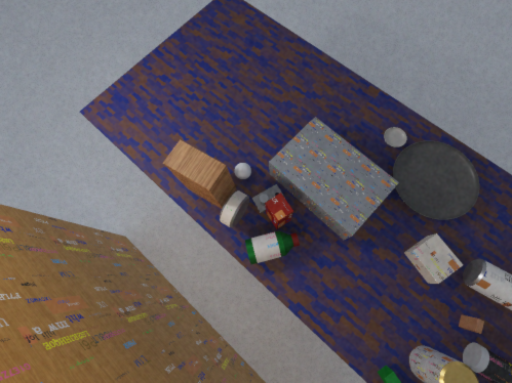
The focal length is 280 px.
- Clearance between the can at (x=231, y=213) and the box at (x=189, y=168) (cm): 1.1 cm
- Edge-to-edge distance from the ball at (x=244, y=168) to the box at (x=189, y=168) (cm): 2.7 cm
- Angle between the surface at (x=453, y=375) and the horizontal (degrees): 0°
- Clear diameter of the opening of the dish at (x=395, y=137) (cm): 5.6 cm
